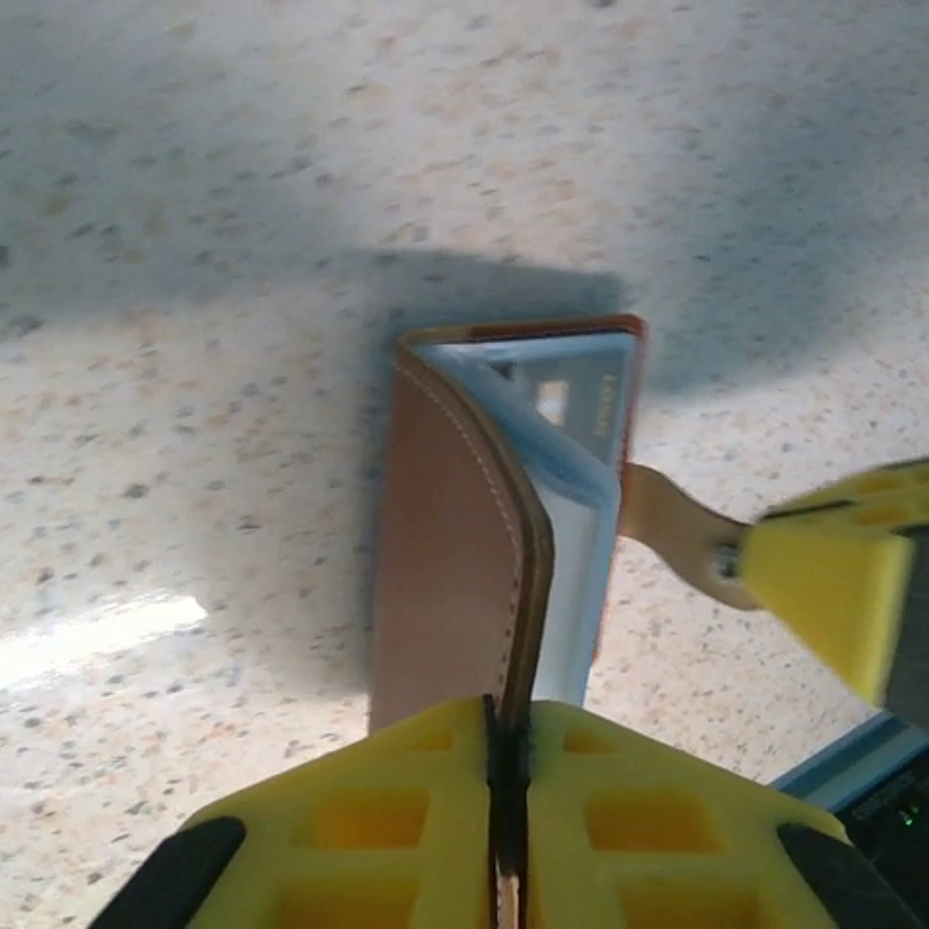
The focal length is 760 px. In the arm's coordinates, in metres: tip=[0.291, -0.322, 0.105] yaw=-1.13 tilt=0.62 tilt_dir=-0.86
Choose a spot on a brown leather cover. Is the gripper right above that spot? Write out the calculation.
Brown leather cover: pixel (442, 659)
Where the gripper would land: (272, 511)
Gap right in the image ≈ 0.009 m
Gap up in the image ≈ -0.009 m
Image right, in the arm's axes = (cos(yaw), sin(yaw)) = (cos(-1.13), sin(-1.13)) = (0.427, -0.904)
Image up, in the arm's axes = (-sin(yaw), cos(yaw)) = (0.904, 0.427)
Move = gap right × image right + gap up × image up = 0.009 × (0.427, -0.904) + (-0.009) × (0.904, 0.427) = (-0.004, -0.012) m
Target = tip + move = (0.291, -0.322) + (-0.004, -0.012) = (0.287, -0.334) m
Distance to move = √((-0.004)² + (-0.012)²) = 0.013 m
Lined up (within 0.02 m)? 0.013 < 0.02, so yes
